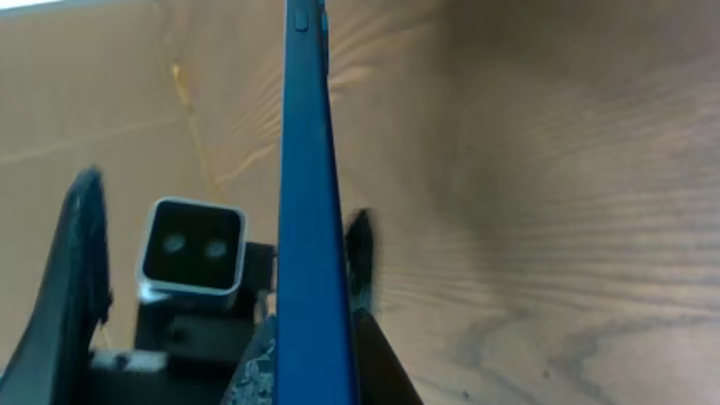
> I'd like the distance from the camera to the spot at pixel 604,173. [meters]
0.267
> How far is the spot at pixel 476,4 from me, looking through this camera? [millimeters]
299
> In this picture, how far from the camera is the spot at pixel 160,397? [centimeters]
17.6
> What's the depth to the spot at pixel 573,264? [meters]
0.300
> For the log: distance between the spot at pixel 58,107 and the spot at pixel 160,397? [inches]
28.1
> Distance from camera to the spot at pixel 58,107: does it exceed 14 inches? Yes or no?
Yes
